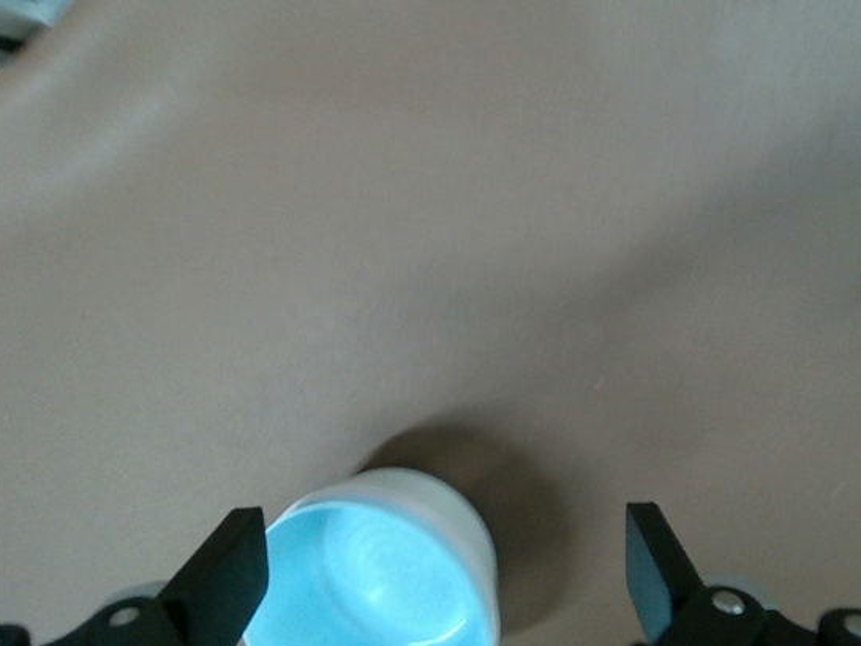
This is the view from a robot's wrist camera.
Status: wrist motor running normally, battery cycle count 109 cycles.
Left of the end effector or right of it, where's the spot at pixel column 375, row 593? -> Left
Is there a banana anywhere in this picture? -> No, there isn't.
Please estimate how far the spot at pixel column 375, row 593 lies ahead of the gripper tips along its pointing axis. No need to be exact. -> 125 mm
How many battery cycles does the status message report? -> 109 cycles
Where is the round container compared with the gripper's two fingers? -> It is between the two gripper fingers, closer to the left one.
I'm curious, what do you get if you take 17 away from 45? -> 28
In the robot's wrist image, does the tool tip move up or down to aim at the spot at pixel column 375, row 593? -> Down
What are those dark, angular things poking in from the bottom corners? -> They are the fingers of a gripper.
